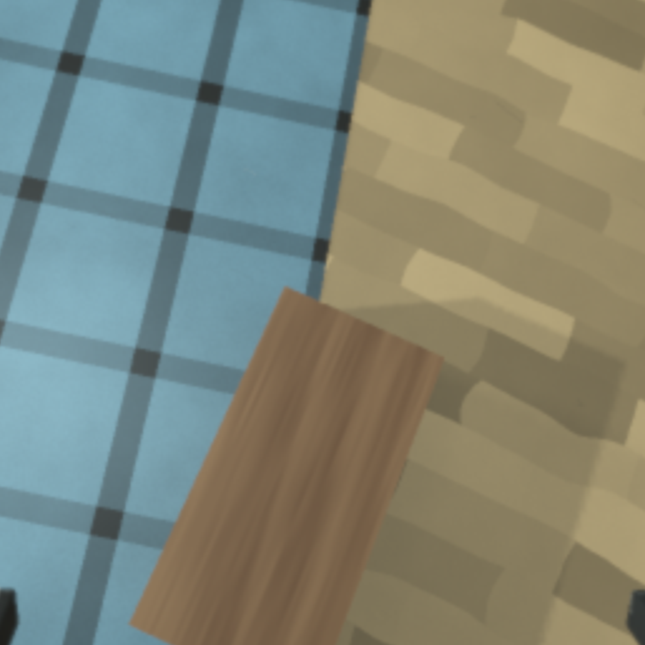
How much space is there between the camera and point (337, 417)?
0.20 meters

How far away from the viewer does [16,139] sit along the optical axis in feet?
0.76

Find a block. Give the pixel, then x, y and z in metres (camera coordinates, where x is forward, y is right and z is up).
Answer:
(289, 498), at (0.191, -0.009, -0.041)

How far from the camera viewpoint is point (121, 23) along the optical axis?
0.816 feet

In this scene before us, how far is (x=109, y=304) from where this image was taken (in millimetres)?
222
